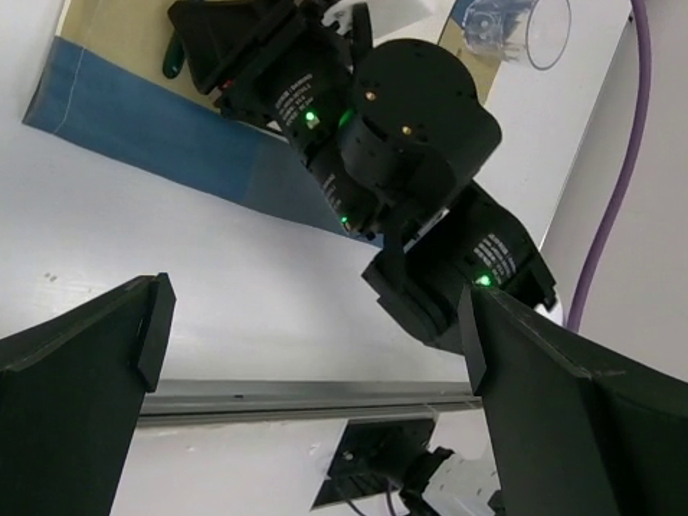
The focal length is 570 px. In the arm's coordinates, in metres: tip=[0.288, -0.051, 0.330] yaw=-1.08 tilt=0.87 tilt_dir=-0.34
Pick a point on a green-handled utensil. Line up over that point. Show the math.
Green-handled utensil: pixel (170, 58)
Going straight down, the gripper lands at: (16, 129)
Offset right in the image ≈ 0.110 m
Offset up in the image ≈ 0.043 m
Image right, in the arm's axes = (cos(yaw), sin(yaw)) = (cos(-1.08), sin(-1.08)) = (0.471, -0.882)
Image up, in the arm's axes = (-sin(yaw), cos(yaw)) = (0.882, 0.471)
Move = offset right × image right + offset up × image up = 0.110 × (0.471, -0.882) + 0.043 × (0.882, 0.471) = (0.090, -0.077) m
Target = tip + move = (0.288, -0.051) + (0.090, -0.077) = (0.378, -0.128) m
Length of the move = √(0.090² + (-0.077)²) = 0.118 m
Lined up already (within 0.02 m)? 0.118 ≥ 0.02, so no
